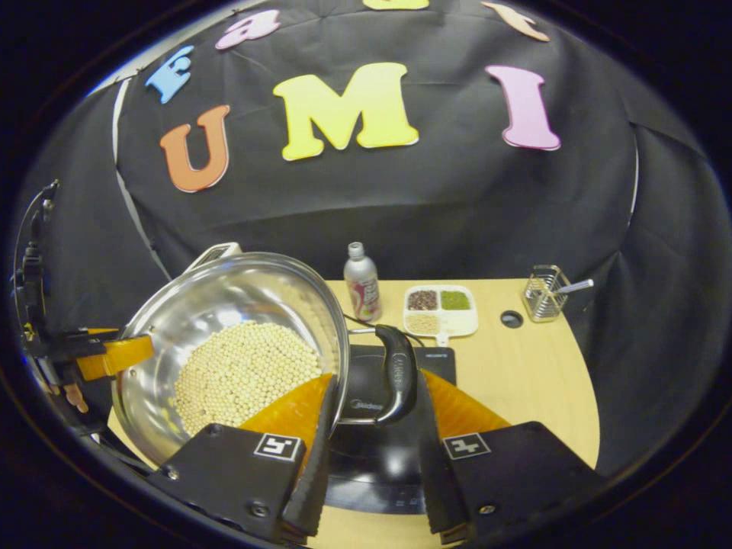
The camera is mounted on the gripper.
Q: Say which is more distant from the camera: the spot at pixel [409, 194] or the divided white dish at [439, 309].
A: the spot at pixel [409, 194]
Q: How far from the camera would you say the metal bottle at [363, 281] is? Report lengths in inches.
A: 18.1in
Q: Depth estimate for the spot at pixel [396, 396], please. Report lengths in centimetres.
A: 11.2cm
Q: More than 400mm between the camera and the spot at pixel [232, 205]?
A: yes
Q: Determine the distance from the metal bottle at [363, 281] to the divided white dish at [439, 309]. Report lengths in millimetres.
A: 185mm
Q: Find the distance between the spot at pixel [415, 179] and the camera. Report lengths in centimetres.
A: 57.8cm
